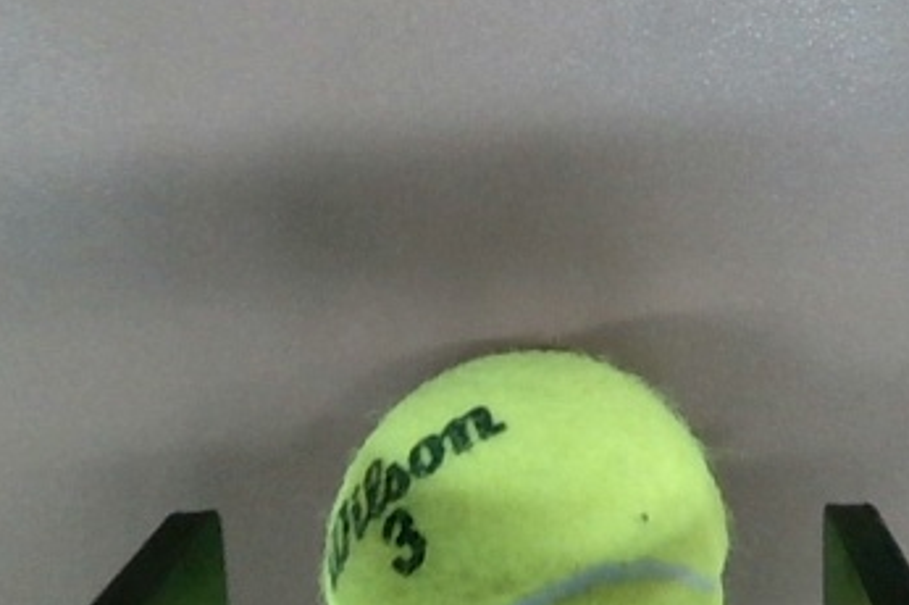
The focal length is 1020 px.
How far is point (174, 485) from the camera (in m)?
0.208
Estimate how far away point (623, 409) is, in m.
0.177
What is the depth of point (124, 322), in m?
0.206
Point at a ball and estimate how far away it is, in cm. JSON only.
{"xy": [524, 553], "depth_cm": 15.3}
